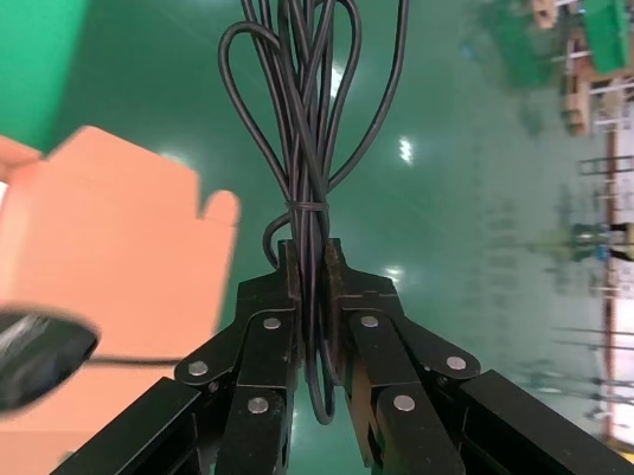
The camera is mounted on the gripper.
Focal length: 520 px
[request] For the surface at 184,233 and the surface at 115,455, how much farther from the camera is the first in cm?
[reply] 49.3
[request] Is the surface at 206,441 at a shallower depth than the surface at 181,260? Reply YES or NO.
[reply] YES
[request] Where along the depth axis is the surface at 17,57, counting from the camera in cm?
[reply] 49.0
[request] From the camera's point of view, is the surface at 46,137 more than 30 centimetres away? Reply YES or NO.
[reply] YES
[request] Depth estimate for the surface at 237,419, please. Measure in cm.
[reply] 8.4
